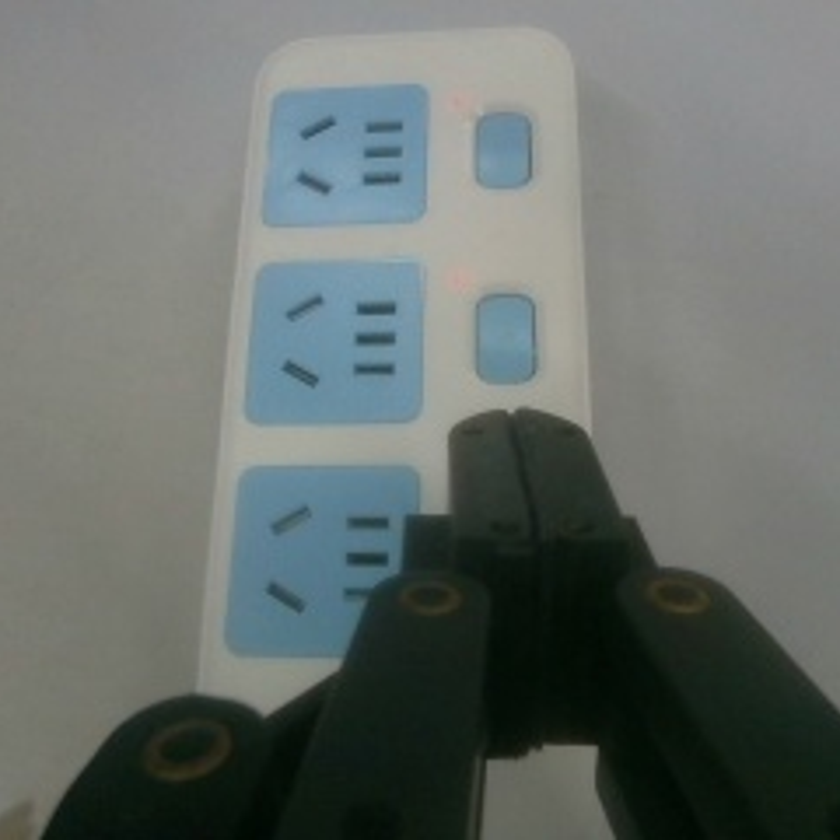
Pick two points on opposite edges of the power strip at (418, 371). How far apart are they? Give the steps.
Physical size ~ 7.0 cm
Opposite edges: (227, 353), (586, 387)
Size in pixels = sqrt((586 - 227)**2 + (387 - 353)**2) = 361 px
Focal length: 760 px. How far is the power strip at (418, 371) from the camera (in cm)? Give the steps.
Distance = focal length * physical size / size in pixels = 760 * 7.0 / 361 = 14.7 cm
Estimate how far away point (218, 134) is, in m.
0.20
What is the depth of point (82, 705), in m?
0.16
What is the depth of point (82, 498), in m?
0.17
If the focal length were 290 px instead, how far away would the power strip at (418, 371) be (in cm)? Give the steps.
Distance = focal length * physical size / size in pixels = 290 * 7.0 / 361 = 5.6 cm
